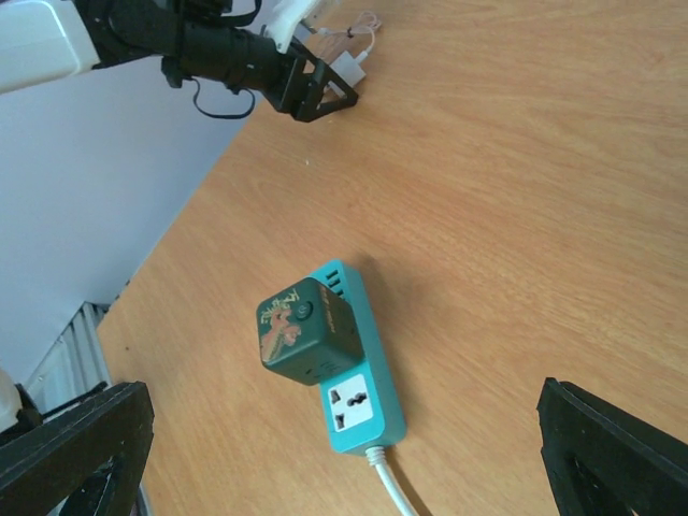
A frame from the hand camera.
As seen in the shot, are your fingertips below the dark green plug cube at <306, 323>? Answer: yes
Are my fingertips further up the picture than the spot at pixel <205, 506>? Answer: yes
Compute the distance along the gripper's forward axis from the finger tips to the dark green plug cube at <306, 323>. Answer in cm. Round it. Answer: 17
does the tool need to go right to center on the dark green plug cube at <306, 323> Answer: no
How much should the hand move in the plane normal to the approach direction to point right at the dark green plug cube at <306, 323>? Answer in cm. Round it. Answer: 3 to the left / 10 down
